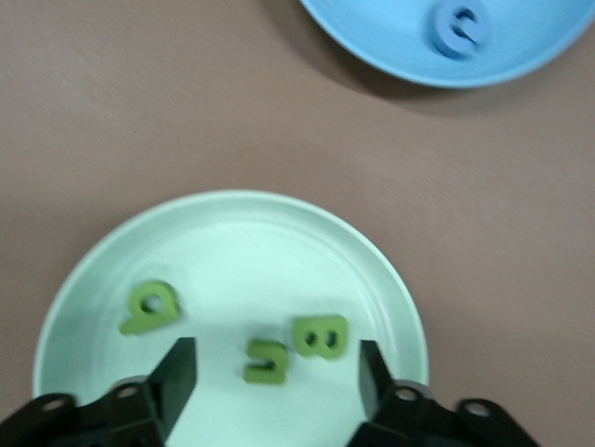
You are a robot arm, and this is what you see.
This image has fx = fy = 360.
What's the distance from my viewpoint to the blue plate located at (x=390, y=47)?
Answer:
19.6 cm
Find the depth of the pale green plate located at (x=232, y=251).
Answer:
19.8 cm
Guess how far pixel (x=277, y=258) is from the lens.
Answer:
20.0 cm
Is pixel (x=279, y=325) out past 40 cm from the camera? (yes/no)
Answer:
no
